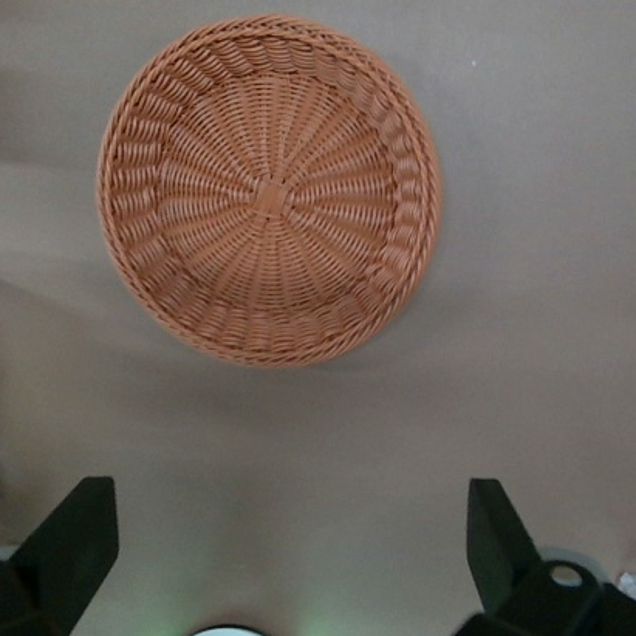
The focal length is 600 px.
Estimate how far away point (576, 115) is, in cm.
52.6
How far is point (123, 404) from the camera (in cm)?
61.6
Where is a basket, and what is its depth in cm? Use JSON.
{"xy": [270, 180], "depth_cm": 54.1}
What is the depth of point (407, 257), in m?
0.520
